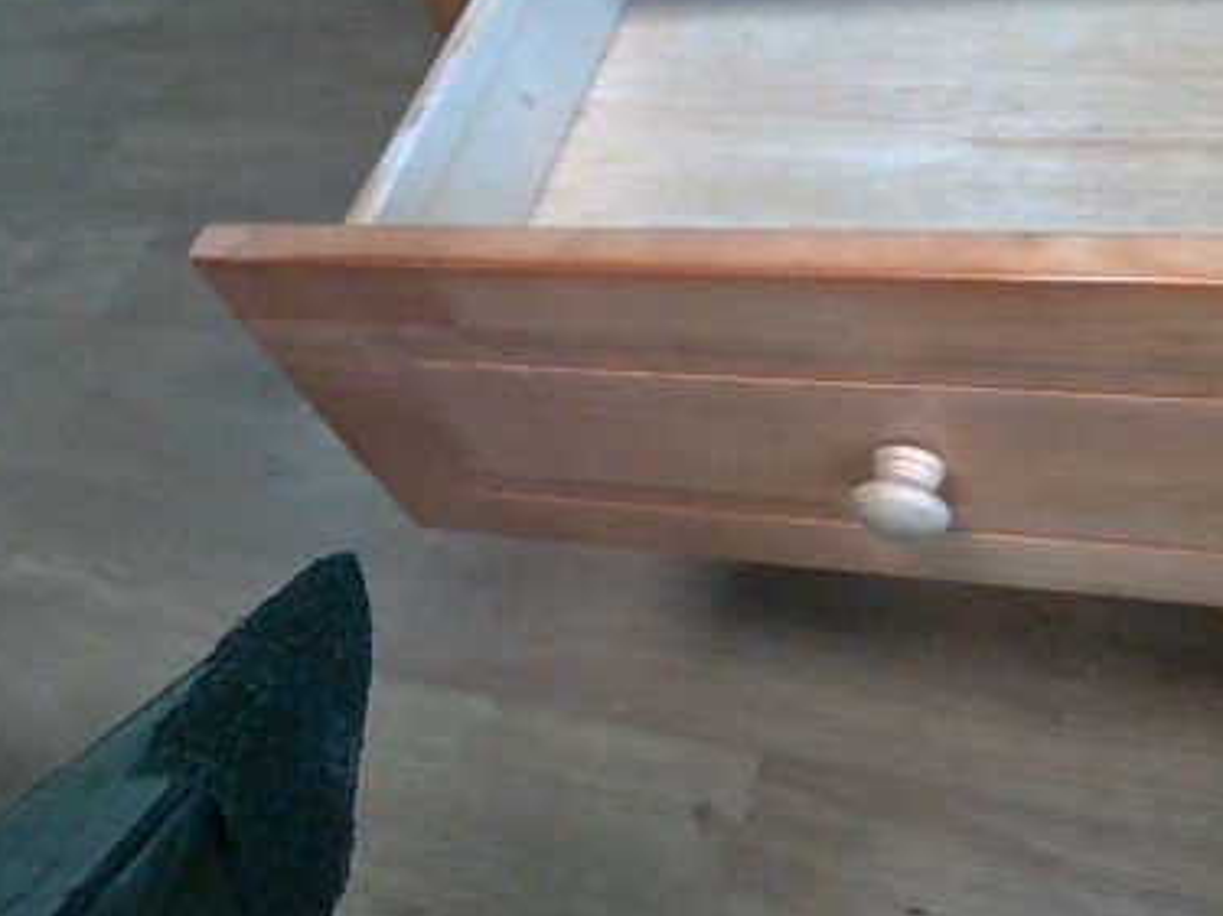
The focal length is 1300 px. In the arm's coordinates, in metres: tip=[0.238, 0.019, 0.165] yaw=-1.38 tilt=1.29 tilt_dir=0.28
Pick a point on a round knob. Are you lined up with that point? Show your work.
Round knob: pixel (905, 506)
Spot straight below the gripper: below the picture
Offset right in the picture ~ -0.020 m
Offset up in the picture ~ 0.132 m
Picture right, in the arm's axes = (cos(yaw), sin(yaw)) = (cos(-1.38), sin(-1.38)) = (0.190, -0.982)
Picture up, in the arm's axes = (-sin(yaw), cos(yaw)) = (0.982, 0.190)
Move = offset right * picture right + offset up * picture up = -0.020 * (0.190, -0.982) + 0.132 * (0.982, 0.190) = (0.126, 0.045) m
New position = tip + move = (0.238, 0.019) + (0.126, 0.045) = (0.364, 0.064) m
Length of the move = sqrt(0.126**2 + 0.045**2) = 0.134 m
Lined up (within 0.02 m)? 0.134 >= 0.02, so no
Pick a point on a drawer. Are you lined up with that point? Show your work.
Drawer: pixel (1172, 161)
Spot straight below the gripper: below the picture
Offset right in the picture ~ 0.070 m
Offset up in the picture ~ 0.275 m
Picture right, in the arm's axes = (cos(yaw), sin(yaw)) = (cos(-1.38), sin(-1.38)) = (0.190, -0.982)
Picture up, in the arm's axes = (-sin(yaw), cos(yaw)) = (0.982, 0.190)
Move = offset right * picture right + offset up * picture up = 0.070 * (0.190, -0.982) + 0.275 * (0.982, 0.190) = (0.283, -0.016) m
New position = tip + move = (0.238, 0.019) + (0.283, -0.016) = (0.521, 0.003) m
Length of the move = sqrt(0.283**2 + (-0.016)**2) = 0.283 m
Lined up (within 0.02 m)? 0.283 >= 0.02, so no
